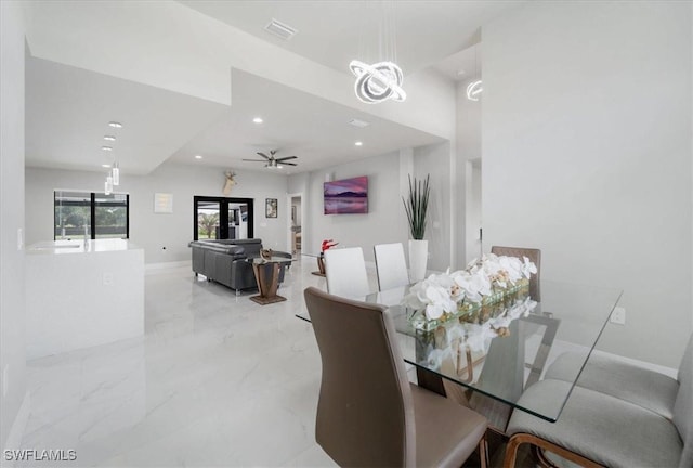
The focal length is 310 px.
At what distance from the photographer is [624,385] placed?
1.41 meters

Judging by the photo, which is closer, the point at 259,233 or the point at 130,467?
the point at 130,467

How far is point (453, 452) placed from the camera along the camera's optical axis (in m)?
1.02

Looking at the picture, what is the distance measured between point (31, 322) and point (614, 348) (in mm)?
5023

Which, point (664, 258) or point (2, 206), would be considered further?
point (664, 258)

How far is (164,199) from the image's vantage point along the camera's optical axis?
784 cm

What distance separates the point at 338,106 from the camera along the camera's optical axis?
4.16 meters

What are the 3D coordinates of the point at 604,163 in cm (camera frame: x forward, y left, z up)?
(258, -215, 59)

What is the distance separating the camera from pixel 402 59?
151 inches

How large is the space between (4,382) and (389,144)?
19.4ft

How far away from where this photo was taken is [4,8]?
4.98 ft

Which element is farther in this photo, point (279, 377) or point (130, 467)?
point (279, 377)

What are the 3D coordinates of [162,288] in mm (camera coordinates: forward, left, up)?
(5504, 3253, -969)

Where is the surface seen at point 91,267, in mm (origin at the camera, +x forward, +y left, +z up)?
(3020, 2479, -321)

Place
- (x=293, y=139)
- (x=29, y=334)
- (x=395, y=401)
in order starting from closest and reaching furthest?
(x=395, y=401)
(x=29, y=334)
(x=293, y=139)

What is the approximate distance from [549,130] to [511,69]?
2.58ft

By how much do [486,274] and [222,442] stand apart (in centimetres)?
180

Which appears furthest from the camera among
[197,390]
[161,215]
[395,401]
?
[161,215]

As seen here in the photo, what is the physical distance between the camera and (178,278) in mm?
6449

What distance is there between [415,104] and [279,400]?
4.71m

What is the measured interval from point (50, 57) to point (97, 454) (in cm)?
271

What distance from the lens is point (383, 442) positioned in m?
0.90

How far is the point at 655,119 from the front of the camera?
2359mm
